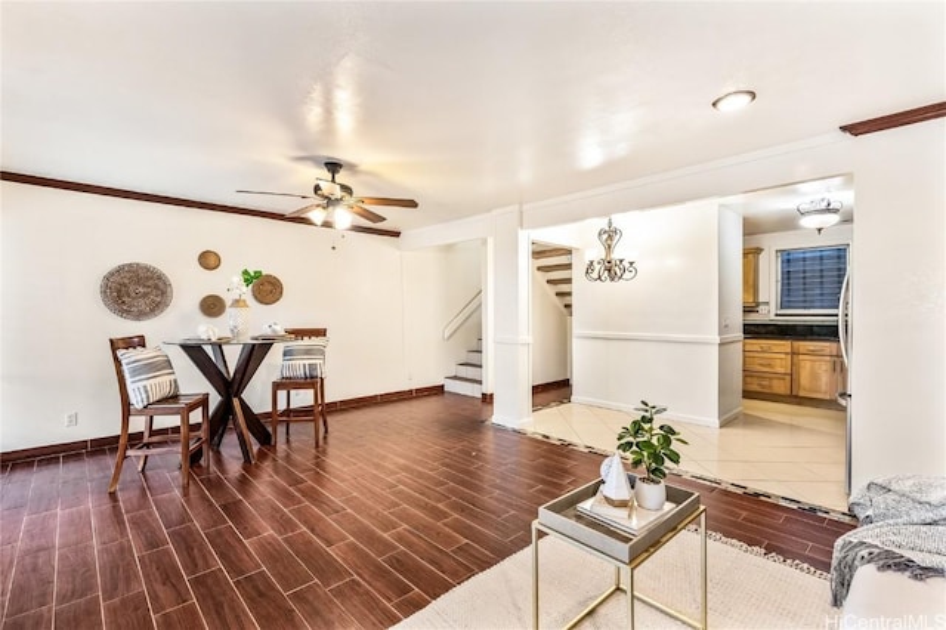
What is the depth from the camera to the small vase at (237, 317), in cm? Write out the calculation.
Opposite edges: (239, 296), (234, 339)
True size across the view ~ 37.5 cm
Size in pixels = sqrt((239 - 234)**2 + (339 - 296)**2) = 43 px
Focal length ~ 440 px
Distance = focal length * true size / size in pixels = 440 * 37.5 / 43 = 383.7 cm
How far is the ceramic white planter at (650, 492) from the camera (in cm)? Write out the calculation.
Opposite edges: (649, 478), (649, 510)
True size across the view ~ 12.1 cm
Size in pixels = 510 - 478 = 32 px
Distance = focal length * true size / size in pixels = 440 * 12.1 / 32 = 166.4 cm
